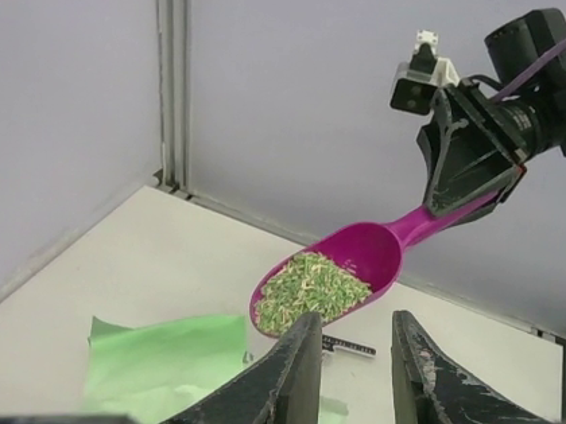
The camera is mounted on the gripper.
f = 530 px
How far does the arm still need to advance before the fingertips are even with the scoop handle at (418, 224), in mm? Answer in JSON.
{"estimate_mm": 191}
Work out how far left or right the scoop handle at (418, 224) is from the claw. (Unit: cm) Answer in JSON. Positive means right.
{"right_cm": 4.6}
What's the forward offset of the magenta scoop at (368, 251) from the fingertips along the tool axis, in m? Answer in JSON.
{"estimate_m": 0.173}
